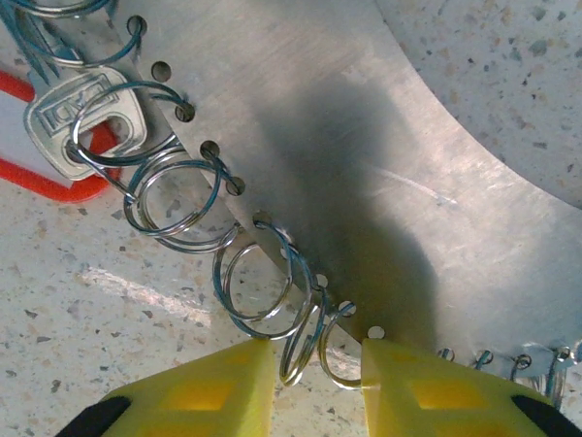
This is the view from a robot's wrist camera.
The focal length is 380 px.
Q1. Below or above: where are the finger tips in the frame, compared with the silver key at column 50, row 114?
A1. Below.

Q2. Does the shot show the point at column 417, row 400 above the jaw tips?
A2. No.

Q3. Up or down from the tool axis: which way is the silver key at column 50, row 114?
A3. Up.

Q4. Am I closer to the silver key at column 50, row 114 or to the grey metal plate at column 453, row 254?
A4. The grey metal plate.

